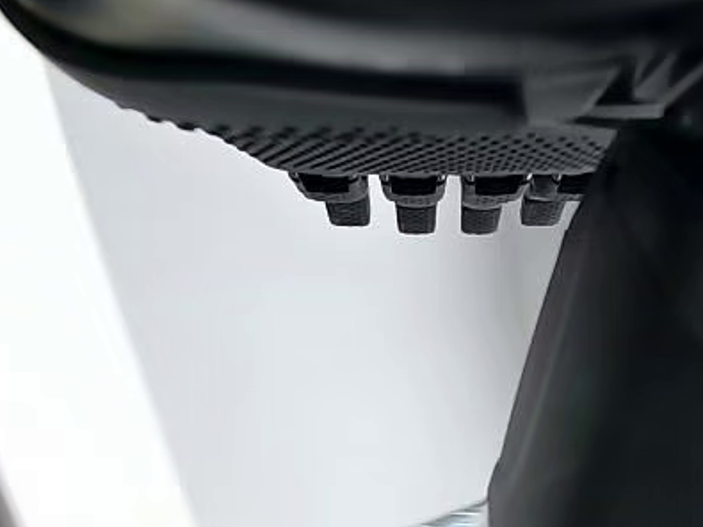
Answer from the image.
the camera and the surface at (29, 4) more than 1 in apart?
Yes.

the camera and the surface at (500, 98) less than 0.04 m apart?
No.

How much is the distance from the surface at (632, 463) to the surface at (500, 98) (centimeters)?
The distance is about 3.8 cm.

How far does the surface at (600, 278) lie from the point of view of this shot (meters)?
Roughly 0.051 m.

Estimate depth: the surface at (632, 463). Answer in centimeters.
About 4.8 cm from the camera.

